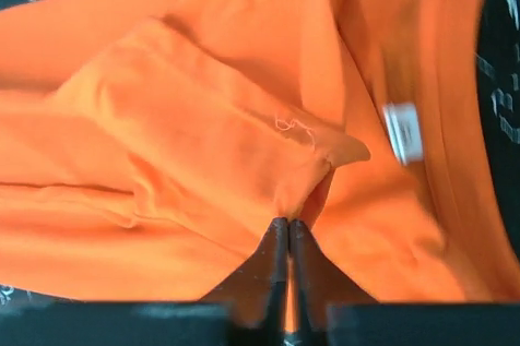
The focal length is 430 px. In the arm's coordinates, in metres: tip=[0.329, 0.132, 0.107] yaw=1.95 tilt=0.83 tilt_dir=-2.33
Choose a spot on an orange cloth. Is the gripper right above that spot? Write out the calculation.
Orange cloth: pixel (134, 120)
Spot straight below the gripper: (352, 195)
Offset right in the image: about -0.129 m
Offset up in the image: about 0.038 m
Image right, in the arm's axes = (cos(yaw), sin(yaw)) = (cos(1.95), sin(1.95)) = (-0.370, 0.929)
Image up, in the arm's axes = (-sin(yaw), cos(yaw)) = (-0.929, -0.370)
Move = offset right * image right + offset up * image up = -0.129 * (-0.370, 0.929) + 0.038 * (-0.929, -0.370) = (0.012, -0.134) m
Target = tip + move = (0.329, 0.132) + (0.012, -0.134) = (0.341, -0.002) m
Distance to move = sqrt(0.012^2 + (-0.134)^2) = 0.135 m
Lined up (within 0.02 m)? 0.135 >= 0.02, so no
